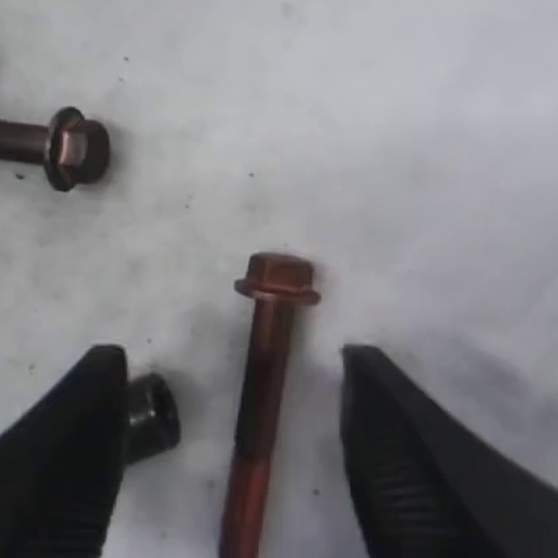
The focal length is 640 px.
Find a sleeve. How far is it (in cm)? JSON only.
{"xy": [149, 415], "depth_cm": 15.1}
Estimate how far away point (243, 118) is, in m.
0.167
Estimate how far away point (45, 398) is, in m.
0.094
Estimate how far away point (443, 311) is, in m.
0.160
